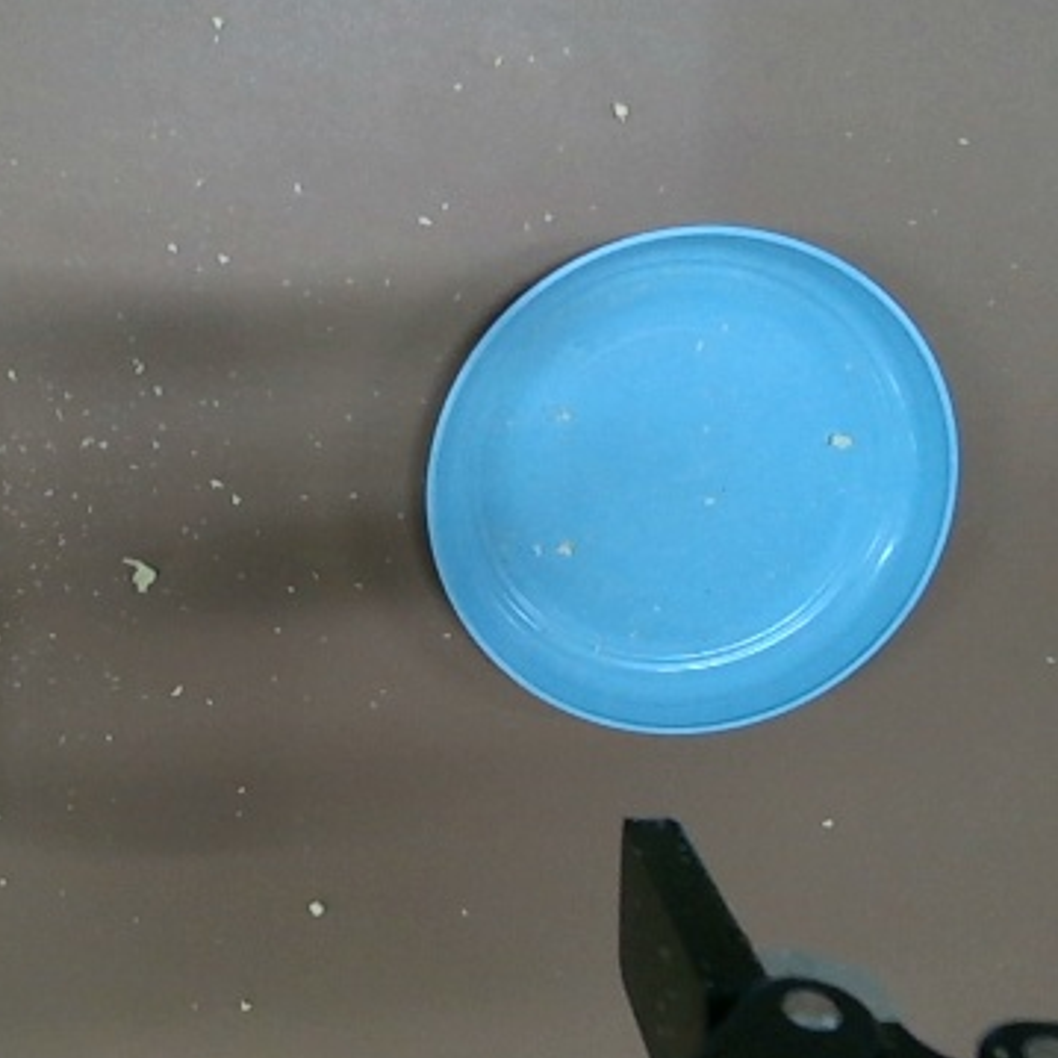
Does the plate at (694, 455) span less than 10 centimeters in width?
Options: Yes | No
No
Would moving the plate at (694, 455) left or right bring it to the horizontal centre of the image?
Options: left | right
left
